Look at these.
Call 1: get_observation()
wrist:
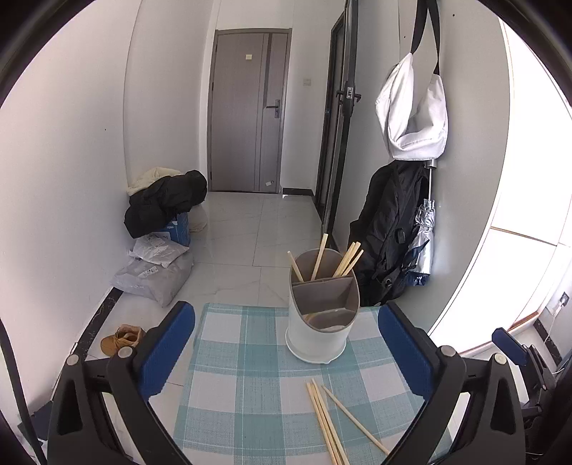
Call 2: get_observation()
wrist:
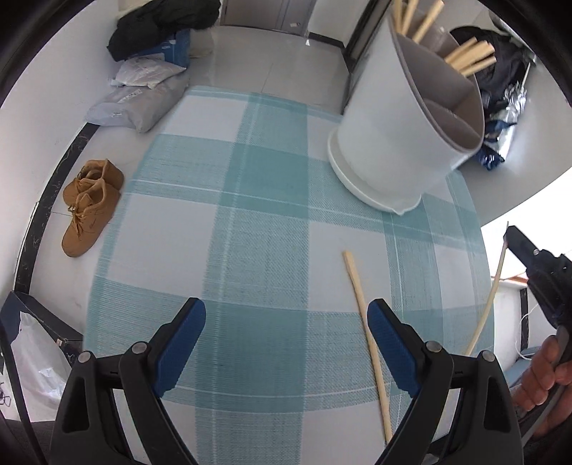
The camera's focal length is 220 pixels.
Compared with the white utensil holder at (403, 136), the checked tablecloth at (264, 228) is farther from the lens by 43 mm.
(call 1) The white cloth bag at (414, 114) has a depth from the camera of 446 mm.
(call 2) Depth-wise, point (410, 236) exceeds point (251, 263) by 46 mm.
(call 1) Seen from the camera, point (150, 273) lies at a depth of 951 mm.
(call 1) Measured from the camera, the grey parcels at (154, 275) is 943 mm away.
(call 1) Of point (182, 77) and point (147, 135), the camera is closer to point (147, 135).
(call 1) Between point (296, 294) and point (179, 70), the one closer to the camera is point (296, 294).
